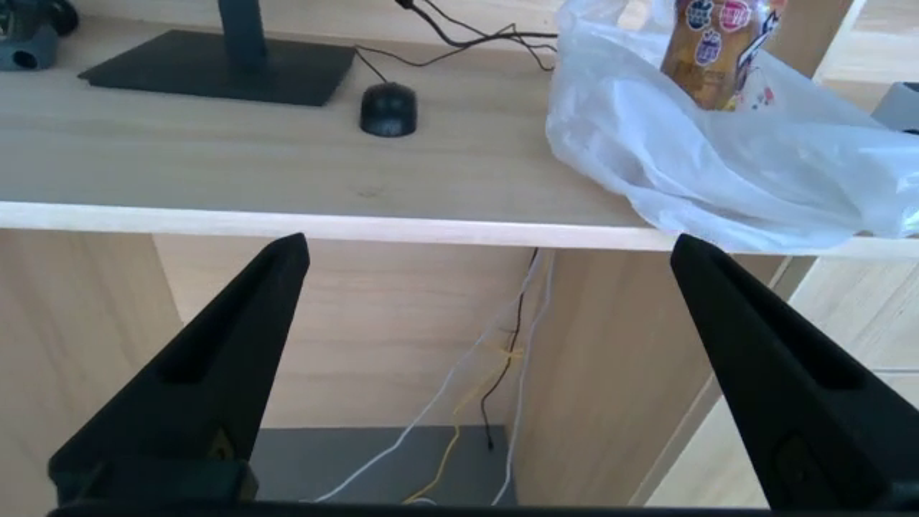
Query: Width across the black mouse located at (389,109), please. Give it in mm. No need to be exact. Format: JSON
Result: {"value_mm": 49}
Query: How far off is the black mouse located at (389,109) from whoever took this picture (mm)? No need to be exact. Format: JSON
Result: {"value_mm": 411}
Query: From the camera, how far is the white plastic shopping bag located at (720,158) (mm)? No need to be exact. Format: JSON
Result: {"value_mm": 273}
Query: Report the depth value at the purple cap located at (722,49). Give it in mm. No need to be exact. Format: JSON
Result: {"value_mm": 307}
